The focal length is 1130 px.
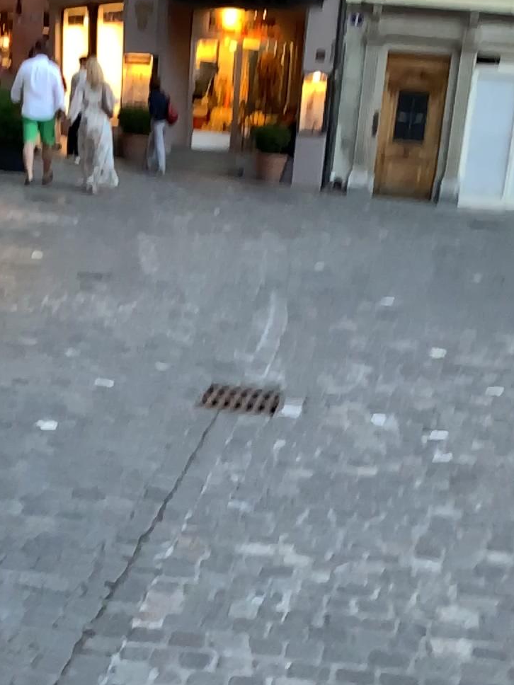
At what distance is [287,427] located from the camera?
4624 mm

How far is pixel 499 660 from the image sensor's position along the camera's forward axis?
9.05 ft

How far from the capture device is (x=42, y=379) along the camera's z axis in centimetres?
476

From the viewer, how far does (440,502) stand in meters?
3.86

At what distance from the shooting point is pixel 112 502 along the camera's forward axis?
375 cm

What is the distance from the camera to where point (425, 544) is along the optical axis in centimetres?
350

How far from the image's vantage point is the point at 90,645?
2.75m

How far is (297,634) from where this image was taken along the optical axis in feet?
9.45
